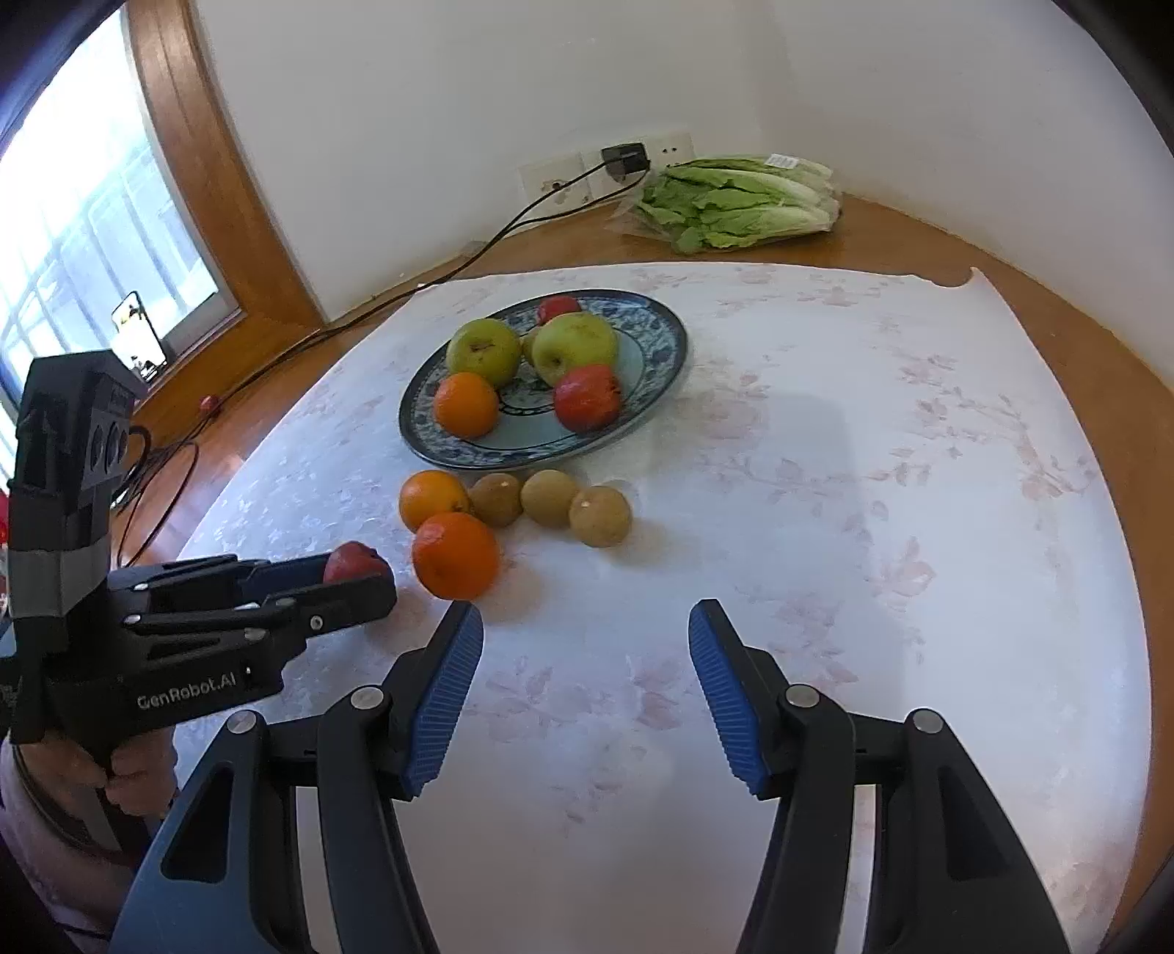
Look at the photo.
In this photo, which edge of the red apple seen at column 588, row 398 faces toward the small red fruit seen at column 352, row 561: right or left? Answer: left
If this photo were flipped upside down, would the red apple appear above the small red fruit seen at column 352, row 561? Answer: no
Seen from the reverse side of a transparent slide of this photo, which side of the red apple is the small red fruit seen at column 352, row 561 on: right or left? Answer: right
